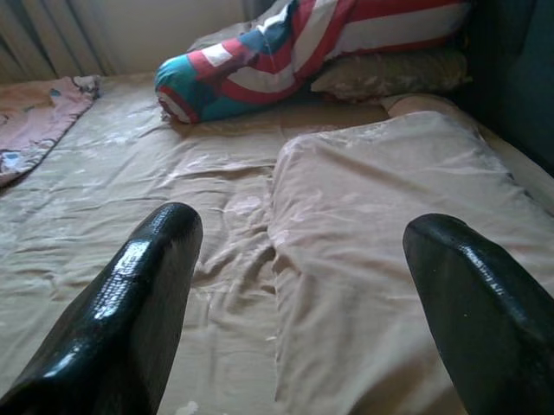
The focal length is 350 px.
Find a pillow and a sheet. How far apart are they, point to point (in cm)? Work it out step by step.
Pillow: at (355, 78), depth ≈ 91.9 cm
Sheet: at (357, 350), depth ≈ 32.6 cm
Gap in the image plane ≈ 48.4 cm
Depth gap = 91.9 − 32.6 = 59.3 cm
Distance = √(gap in the image plane² + depth gap²) = √(48.4² + 59.3²) = 76.5 cm
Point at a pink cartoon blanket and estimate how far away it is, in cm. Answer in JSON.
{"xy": [39, 110], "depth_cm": 116.6}
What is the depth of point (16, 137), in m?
1.01
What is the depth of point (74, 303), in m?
0.06
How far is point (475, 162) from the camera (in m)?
0.54
